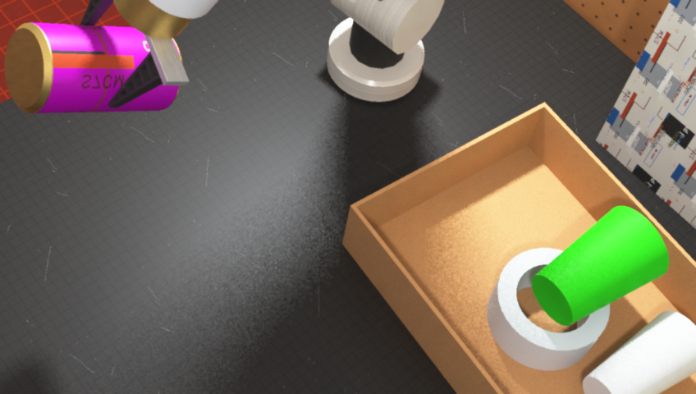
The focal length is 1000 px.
How far is the cup @ [601, 266] beyond the can @ [78, 68] as seen from the camera? [inches] Tell me briefly.
Answer: The cup @ [601, 266] sits 8.2 inches further back.
what is distance of the spot at [67, 120] to the camera
[inches] Tell me briefly.
Answer: Around 43.4 inches.
From where this photo was taken, how far away is the spot at [630, 113]? [inches] Tell me briefly.
Answer: Roughly 43.3 inches from the viewpoint.
